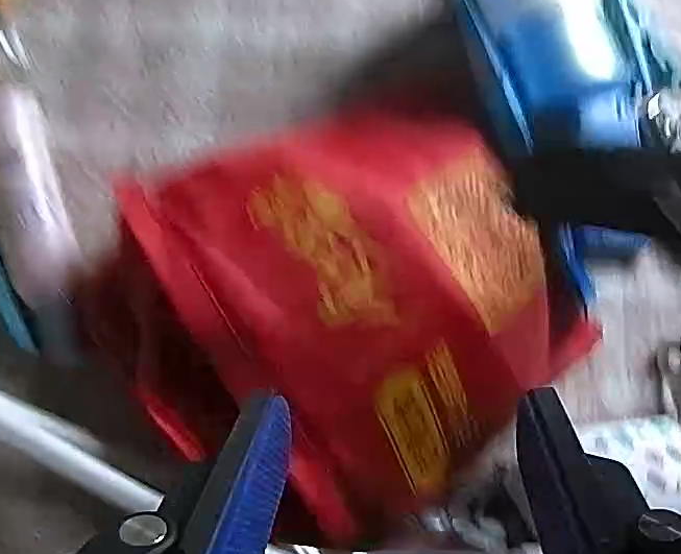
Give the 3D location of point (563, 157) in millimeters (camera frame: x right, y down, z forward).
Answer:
(36, -19, 99)

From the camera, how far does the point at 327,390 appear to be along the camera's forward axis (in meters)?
0.135

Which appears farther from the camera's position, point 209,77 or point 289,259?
point 209,77

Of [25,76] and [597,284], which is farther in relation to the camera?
[597,284]

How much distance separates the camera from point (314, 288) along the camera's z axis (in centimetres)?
13.4

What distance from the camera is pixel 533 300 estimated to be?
151mm

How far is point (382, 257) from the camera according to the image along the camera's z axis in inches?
5.33

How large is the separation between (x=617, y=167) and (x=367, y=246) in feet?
0.193

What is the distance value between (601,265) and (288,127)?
0.387 ft

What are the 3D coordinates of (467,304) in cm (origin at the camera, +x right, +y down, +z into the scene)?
(2.8, 0.6, 13.9)

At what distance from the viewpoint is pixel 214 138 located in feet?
0.585

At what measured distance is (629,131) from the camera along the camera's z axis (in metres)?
0.212

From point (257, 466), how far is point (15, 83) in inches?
4.91

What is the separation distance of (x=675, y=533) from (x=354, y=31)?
17.7cm

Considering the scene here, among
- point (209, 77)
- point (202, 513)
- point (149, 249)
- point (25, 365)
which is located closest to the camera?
point (202, 513)

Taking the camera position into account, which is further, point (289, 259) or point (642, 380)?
point (642, 380)

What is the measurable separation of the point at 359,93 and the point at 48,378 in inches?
4.90

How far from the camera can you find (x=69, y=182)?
0.163 m

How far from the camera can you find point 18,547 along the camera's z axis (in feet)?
0.463

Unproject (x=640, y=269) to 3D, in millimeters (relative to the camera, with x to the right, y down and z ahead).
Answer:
(111, -2, 219)

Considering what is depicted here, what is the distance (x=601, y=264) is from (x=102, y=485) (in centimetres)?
17.4

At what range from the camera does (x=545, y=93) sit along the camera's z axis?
0.193m

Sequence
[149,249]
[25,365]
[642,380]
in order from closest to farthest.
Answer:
[149,249], [25,365], [642,380]
